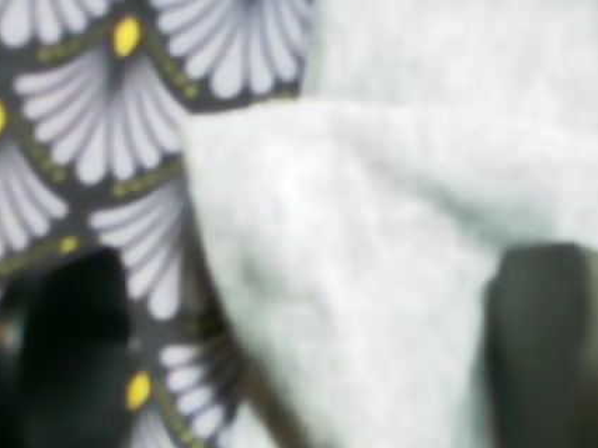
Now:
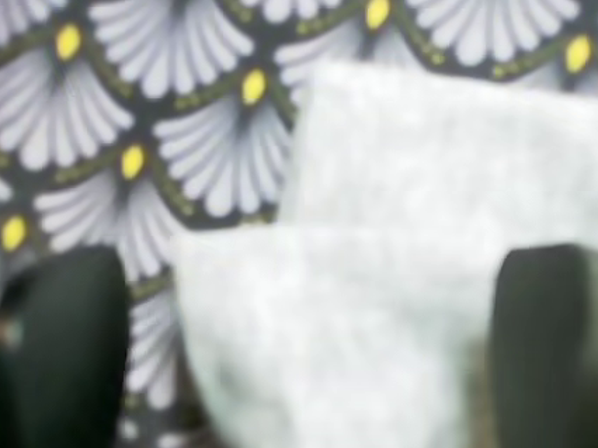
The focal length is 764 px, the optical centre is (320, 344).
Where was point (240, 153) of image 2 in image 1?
[251, 24]
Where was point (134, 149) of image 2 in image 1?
[128, 22]
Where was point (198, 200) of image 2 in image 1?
[203, 79]
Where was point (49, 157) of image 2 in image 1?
[31, 32]
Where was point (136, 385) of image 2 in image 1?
[137, 292]
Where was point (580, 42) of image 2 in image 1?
out of view
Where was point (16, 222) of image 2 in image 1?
out of view
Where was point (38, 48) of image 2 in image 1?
out of view
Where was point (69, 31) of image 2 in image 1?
out of view
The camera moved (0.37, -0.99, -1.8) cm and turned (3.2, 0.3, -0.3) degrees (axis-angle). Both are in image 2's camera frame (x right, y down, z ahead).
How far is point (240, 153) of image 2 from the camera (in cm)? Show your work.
Same point in image 1: (251, 24)
Lens distortion: small
With the camera's turn undone = (251, 24) rotated by (-3.2, -0.3, 0.3) degrees = (250, 73)
Disparity in y = 73 - 153 = -80 px
Pixels from centre = 73 - 344 = -271 px
Depth = (focal length * move down - pixels from centre * move ahead) / disparity = (764 * (-0.99) - (-271) * (-1.8)) / (-80) = (-756.36 - 487.8) / (-80) = -1244.16 / (-80) = 15.6 cm
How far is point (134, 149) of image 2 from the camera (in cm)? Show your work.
Same point in image 1: (128, 22)
Lens distortion: small
With the camera's turn undone = (128, 22) rotated by (-3.2, -0.3, 0.3) degrees = (129, 70)
Disparity in y = 70 - 149 = -79 px
Pixels from centre = 70 - 344 = -274 px
Depth = (focal length * move down - pixels from centre * move ahead) / disparity = (764 * (-0.99) - (-274) * (-1.8)) / (-79) = (-756.36 - 493.2) / (-79) = -1249.56 / (-79) = 15.8 cm
